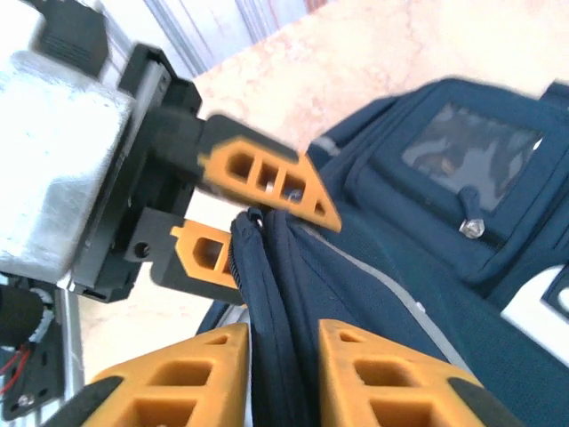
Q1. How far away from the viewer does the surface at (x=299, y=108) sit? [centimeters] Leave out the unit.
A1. 44.2

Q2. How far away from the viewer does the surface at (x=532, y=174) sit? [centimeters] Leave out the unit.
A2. 25.0

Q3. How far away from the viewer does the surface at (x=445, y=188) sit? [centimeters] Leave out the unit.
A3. 26.1

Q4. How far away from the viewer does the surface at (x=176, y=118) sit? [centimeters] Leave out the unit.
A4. 13.2

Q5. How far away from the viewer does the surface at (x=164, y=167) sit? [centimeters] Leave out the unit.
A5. 14.1

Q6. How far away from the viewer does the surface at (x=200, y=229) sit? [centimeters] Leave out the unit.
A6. 13.0

